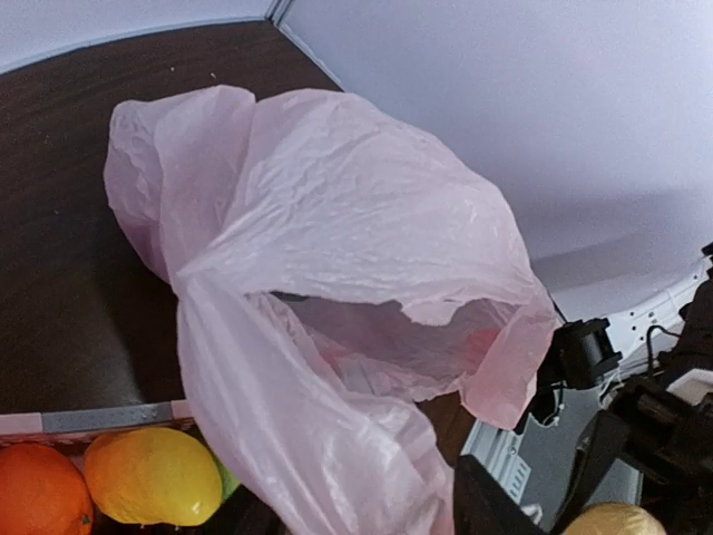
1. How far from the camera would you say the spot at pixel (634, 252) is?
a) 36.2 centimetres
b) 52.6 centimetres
b)
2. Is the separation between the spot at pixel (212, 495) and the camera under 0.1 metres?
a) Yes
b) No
b)
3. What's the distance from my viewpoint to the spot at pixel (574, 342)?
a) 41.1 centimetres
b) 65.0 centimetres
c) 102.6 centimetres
a)
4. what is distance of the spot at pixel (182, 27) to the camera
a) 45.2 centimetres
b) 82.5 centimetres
a)
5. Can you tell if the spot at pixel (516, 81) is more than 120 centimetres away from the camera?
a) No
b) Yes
a)
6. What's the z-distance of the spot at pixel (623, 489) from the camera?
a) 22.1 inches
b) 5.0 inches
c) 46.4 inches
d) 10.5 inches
a)
